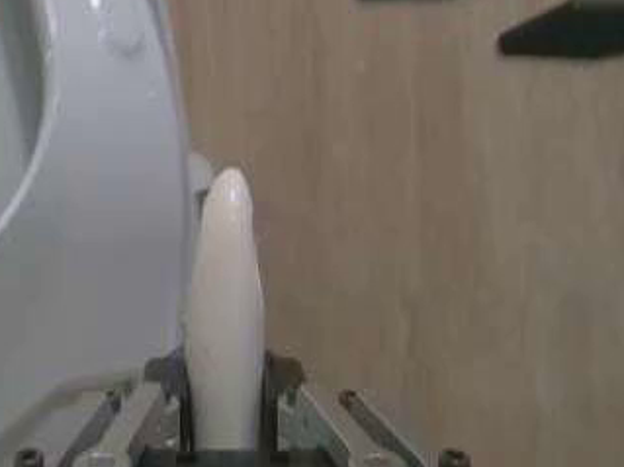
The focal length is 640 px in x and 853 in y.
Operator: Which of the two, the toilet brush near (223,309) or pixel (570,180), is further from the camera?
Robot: Pixel (570,180)
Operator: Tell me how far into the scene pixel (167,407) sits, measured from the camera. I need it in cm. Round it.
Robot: 16 centimeters
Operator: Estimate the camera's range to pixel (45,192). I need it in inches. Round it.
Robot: 12 inches
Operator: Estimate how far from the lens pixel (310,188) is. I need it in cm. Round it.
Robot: 67 centimeters
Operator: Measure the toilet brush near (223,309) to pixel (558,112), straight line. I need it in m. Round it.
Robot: 0.42 meters
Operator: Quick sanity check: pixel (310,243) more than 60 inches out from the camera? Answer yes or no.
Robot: No
